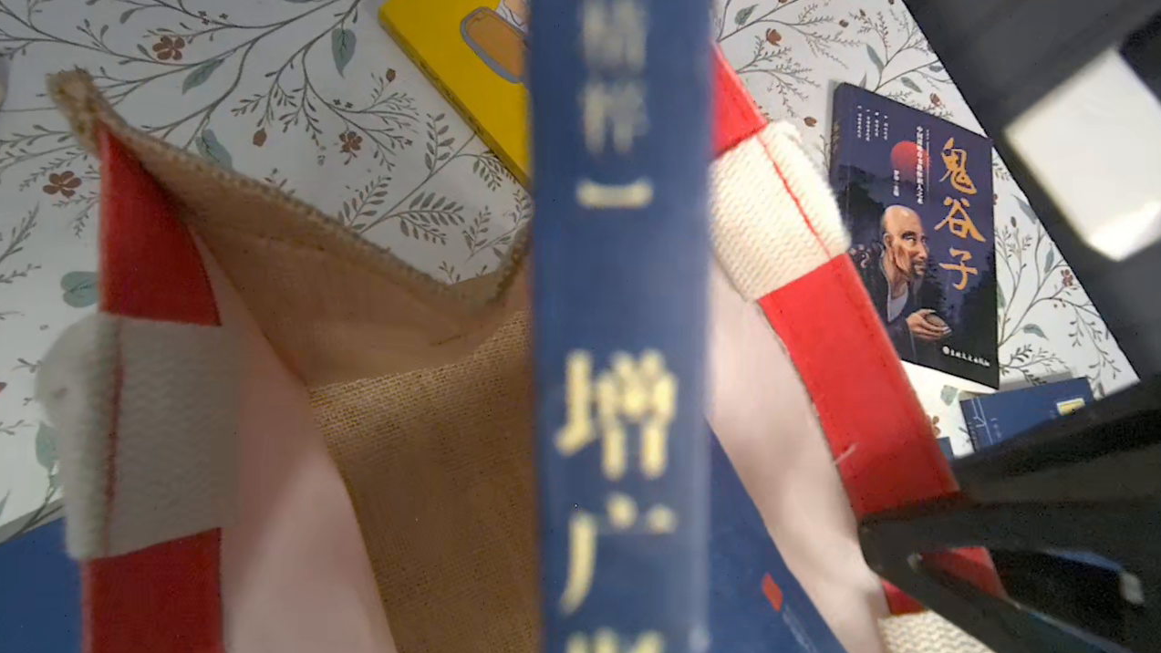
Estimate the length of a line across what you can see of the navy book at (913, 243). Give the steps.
Physical span ≈ 20.5 cm
Opposite edges: (908, 106), (918, 364)
Apparent span = sqrt((918 - 908)^2 + (364 - 106)^2) = 258 px
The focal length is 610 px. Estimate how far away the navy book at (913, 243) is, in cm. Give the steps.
Depth = focal length * physical span / apparent span = 610 * 20.5 / 258 = 48.5 cm
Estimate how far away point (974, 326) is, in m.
0.464
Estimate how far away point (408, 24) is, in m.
0.387
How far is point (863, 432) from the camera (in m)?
0.173
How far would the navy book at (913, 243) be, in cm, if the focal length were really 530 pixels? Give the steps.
Depth = focal length * physical span / apparent span = 530 * 20.5 / 258 = 42.1 cm
